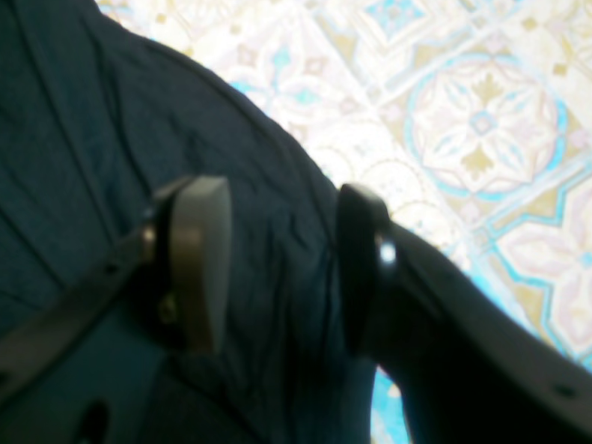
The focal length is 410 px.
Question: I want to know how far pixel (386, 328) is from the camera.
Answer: Maybe 9.1 centimetres.

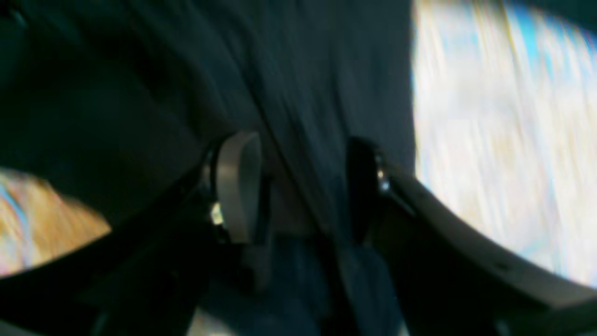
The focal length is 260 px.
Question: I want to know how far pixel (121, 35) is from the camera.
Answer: Maybe 16.4 centimetres.

